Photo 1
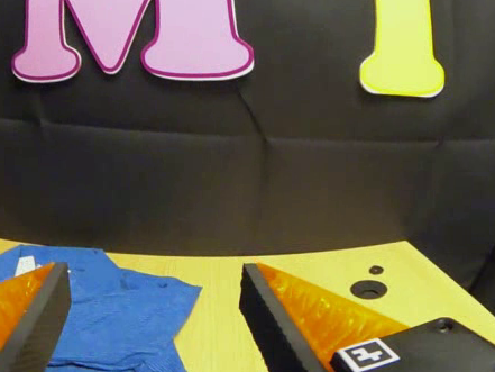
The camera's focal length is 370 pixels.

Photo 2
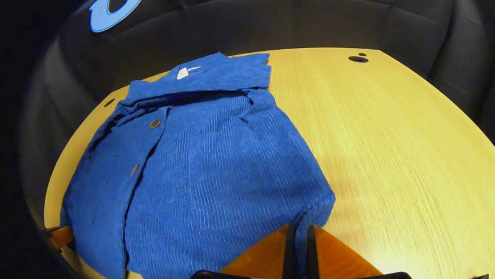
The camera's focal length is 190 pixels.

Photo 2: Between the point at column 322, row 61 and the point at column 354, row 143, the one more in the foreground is the point at column 354, row 143.
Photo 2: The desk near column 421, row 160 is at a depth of 15.5 cm.
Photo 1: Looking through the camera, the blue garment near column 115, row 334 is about 36.5 cm away.
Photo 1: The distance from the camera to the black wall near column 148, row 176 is 51.3 cm.
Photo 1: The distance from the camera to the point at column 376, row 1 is 44.3 cm.
